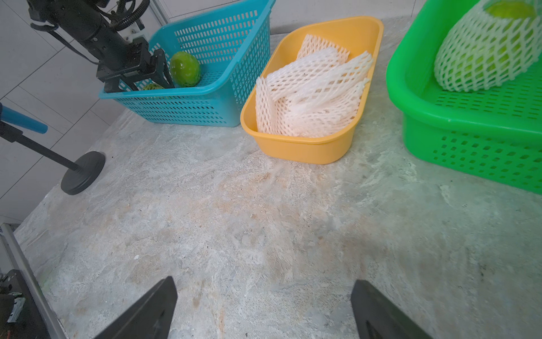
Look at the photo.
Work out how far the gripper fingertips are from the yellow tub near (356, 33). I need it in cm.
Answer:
about 39.2 cm
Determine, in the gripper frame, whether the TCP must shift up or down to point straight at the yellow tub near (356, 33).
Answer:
up
